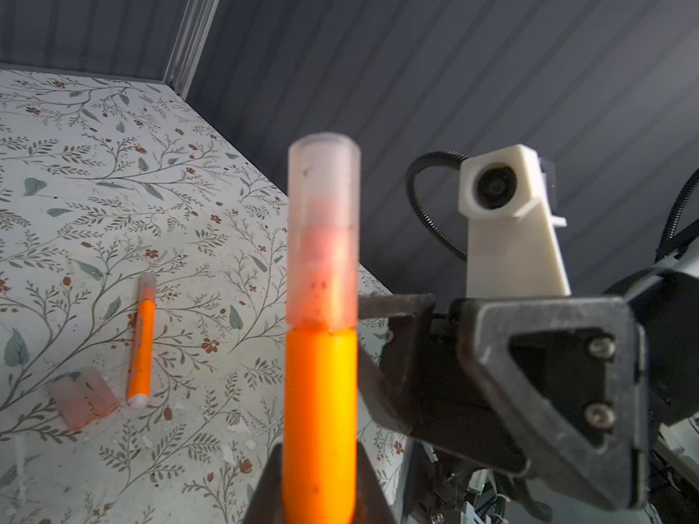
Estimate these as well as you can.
Operator: Tell me which of the orange pen @ column 320, row 425 and the spot at pixel column 164, row 483 sits nearer to the lens.
Robot: orange pen @ column 320, row 425
Operator: Tell me which of the spot at pixel column 191, row 418 and the translucent pen cap @ column 322, row 232 sits nearer to the lens.
Robot: translucent pen cap @ column 322, row 232
Operator: Tell me which of the spot at pixel column 86, row 419 and the spot at pixel column 692, row 41 sits nearer to the lens.
Robot: spot at pixel column 86, row 419
